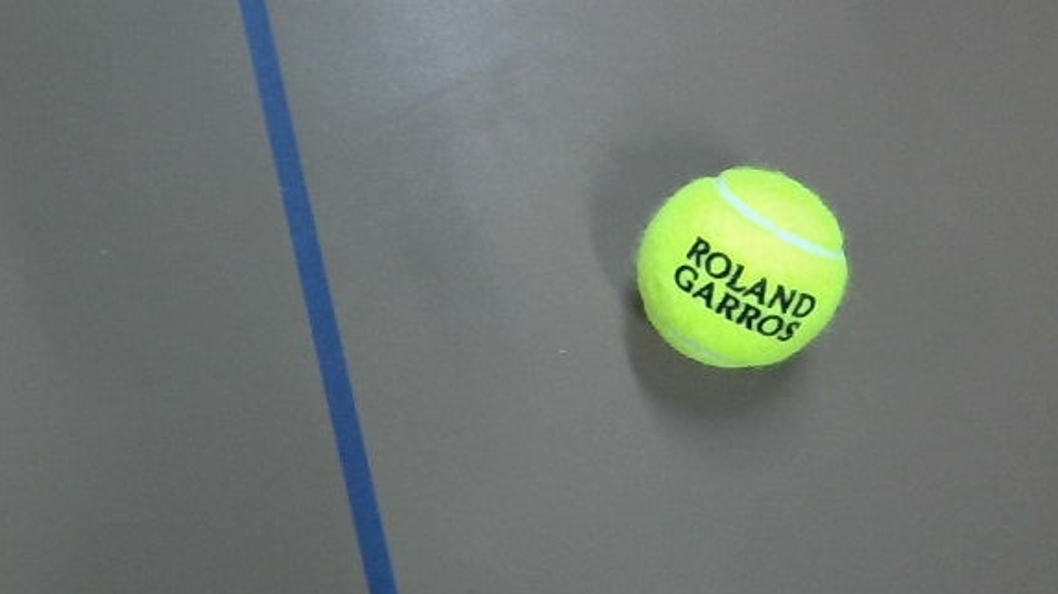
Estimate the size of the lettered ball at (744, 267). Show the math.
True span ≈ 6.6 cm
Opposite edges: (637, 267), (846, 267)
Span in the image = 846 - 637 = 209 px
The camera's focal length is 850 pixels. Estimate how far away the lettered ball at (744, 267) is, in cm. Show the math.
Distance = focal length × true span / span in the image = 850 × 6.6 / 209 = 26.8 cm
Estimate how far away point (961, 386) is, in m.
0.330
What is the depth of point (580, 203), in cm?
33.5
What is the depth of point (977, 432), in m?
0.329
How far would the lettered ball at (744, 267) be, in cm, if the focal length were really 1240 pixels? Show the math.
Distance = focal length × true span / span in the image = 1240 × 6.6 / 209 = 39.2 cm
